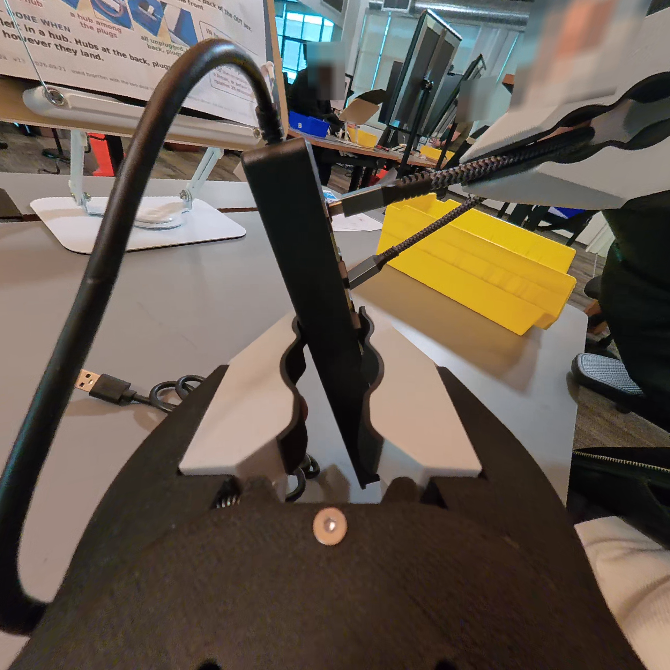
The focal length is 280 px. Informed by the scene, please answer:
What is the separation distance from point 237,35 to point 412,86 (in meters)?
1.031

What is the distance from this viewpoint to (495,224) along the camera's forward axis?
1.750 feet

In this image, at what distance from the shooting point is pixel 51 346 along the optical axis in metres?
0.211

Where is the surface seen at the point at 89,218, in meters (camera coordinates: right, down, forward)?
(-0.314, -0.149, 0.360)

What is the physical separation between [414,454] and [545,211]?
279.8 cm

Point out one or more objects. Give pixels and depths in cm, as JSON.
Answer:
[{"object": "grey table", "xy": [181, 301], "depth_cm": 28.8}, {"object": "black USB hub", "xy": [308, 261], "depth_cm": 9.8}, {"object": "yellow bin", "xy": [478, 257], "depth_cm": 39.5}, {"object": "loose black USB plug", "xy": [105, 388], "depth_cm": 18.5}]

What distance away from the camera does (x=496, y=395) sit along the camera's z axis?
296 mm

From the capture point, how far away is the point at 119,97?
9.72 inches

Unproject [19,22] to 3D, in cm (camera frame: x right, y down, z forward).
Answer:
(-22.6, -22.4, 20.1)

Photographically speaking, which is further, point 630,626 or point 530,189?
point 630,626

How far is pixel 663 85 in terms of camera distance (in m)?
0.105

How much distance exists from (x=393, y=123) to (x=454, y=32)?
1.102 ft

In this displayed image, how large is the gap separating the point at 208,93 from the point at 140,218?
0.179 meters

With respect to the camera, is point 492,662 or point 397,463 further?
point 397,463

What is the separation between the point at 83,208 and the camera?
0.364m

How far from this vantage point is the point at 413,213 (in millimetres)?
424

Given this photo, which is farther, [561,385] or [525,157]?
[561,385]

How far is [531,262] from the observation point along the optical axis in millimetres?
358
